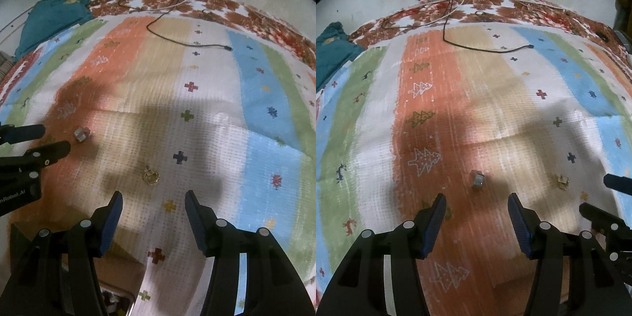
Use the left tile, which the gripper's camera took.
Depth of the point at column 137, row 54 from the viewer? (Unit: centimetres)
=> 23.8 centimetres or so.
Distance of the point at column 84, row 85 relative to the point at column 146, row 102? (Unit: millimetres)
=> The distance is about 124 millimetres.
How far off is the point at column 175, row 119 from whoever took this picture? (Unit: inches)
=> Looks like 7.3 inches.
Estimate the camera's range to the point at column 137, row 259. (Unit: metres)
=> The depth is 0.136 metres.
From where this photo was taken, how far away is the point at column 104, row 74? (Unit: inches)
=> Roughly 8.8 inches from the viewpoint.
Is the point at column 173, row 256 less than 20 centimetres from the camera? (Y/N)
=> Y
